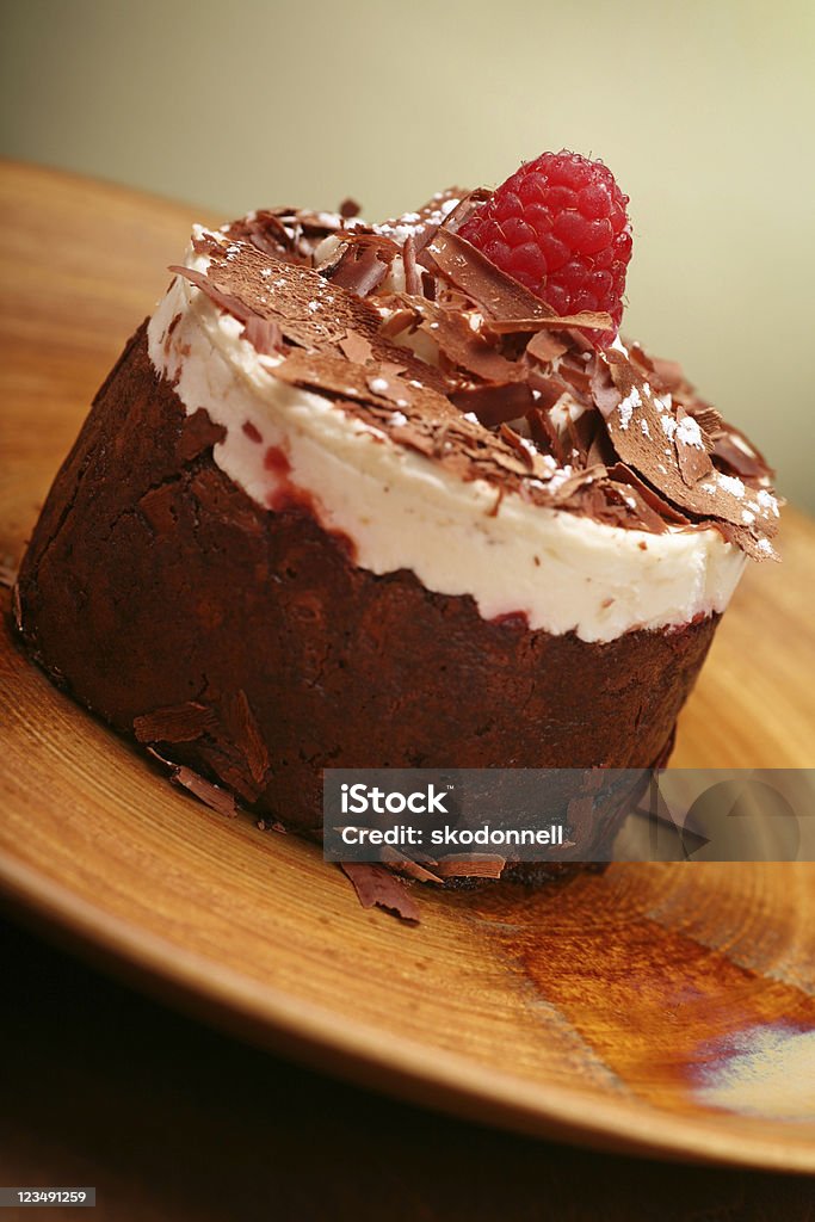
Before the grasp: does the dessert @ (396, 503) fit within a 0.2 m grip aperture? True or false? true
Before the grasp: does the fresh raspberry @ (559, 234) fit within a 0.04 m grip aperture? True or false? true
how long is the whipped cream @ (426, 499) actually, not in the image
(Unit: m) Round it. ~0.07 m
